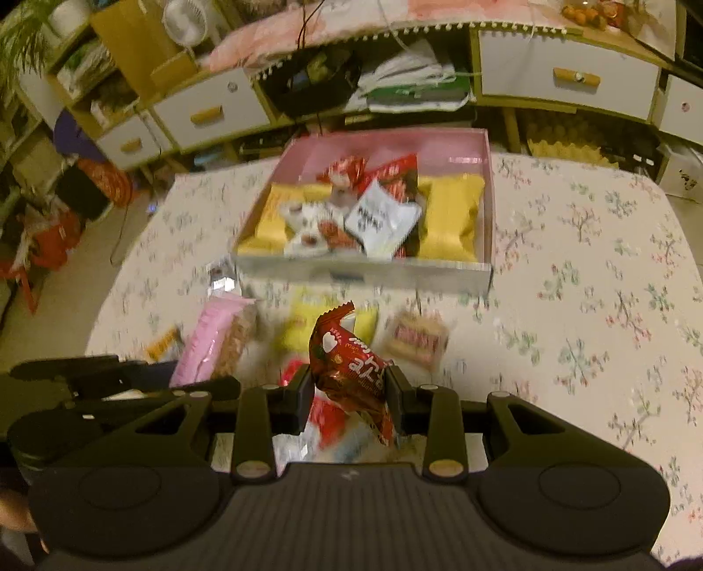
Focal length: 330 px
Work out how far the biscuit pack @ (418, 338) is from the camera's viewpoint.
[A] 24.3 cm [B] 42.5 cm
A

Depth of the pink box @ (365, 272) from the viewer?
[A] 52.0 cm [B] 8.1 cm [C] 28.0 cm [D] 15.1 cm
C

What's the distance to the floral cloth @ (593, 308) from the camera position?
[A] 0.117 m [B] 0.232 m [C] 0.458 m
B

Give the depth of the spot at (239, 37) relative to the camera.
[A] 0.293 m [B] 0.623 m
B

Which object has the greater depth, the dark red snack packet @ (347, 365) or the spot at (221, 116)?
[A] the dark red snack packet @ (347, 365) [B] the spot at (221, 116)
B

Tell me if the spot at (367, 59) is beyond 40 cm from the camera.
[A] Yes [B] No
A

